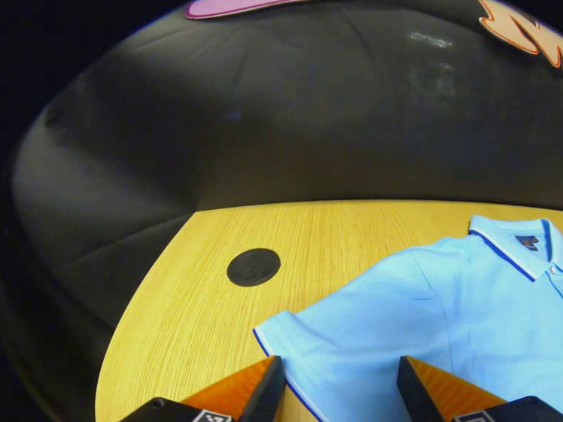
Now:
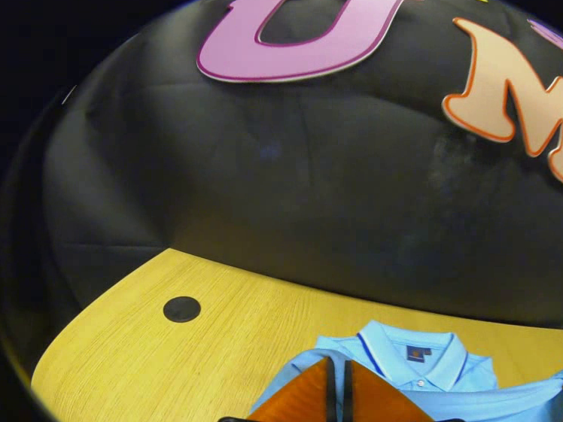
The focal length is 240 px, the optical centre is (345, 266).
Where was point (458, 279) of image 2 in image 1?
[533, 166]
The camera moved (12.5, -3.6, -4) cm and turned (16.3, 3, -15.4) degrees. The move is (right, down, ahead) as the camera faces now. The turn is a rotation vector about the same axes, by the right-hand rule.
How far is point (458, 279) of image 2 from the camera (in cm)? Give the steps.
Same point in image 1: (533, 166)
Lens distortion: too large to triangulate
Depth ≈ 33.0 cm
